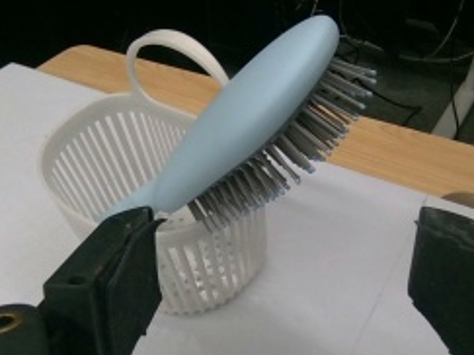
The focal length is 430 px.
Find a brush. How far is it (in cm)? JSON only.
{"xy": [270, 129], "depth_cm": 14.1}
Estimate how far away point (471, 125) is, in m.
1.41
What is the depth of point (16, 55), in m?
1.14
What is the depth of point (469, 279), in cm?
8.1
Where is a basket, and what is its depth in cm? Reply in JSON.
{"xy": [110, 147], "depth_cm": 29.5}
